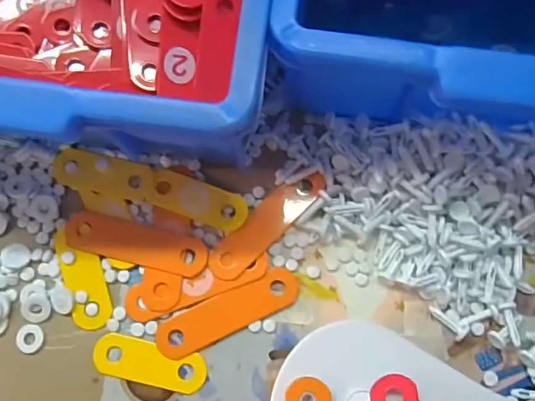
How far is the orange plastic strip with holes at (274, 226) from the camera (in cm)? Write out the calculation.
Opposite edges: (214, 275), (320, 173)
True size ≈ 8.8 cm
Size in pixels = √((320 - 214)² + (275 - 173)²) = 147 px
Focal length ≈ 480 px
Depth = focal length · true size / size in pixels = 480 · 8.8 / 147 = 28.7 cm
